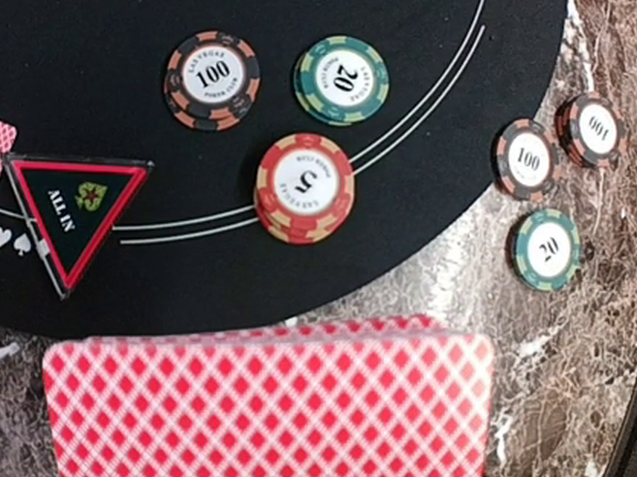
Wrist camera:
How far away does the surface at <191, 355> sit from the point where this was shot? Tell me briefly. Answer: Its depth is about 0.066 meters.
Along the viewing direction, how far away is the surface at <37, 381>? Tell me briefly. Answer: Somewhere near 0.205 meters.
Guess how far the surface at <561, 372> is from the lens. Tell me briefly. Answer: About 0.250 meters.
how far is it the surface at <258, 427> to the surface at <191, 355>
Tell me briefly. Answer: Roughly 0.013 meters in a straight line.
How far away does the surface at <25, 127> sit from the point where this was shot? Tell me briefly. Answer: The surface at <25, 127> sits about 0.203 meters away.
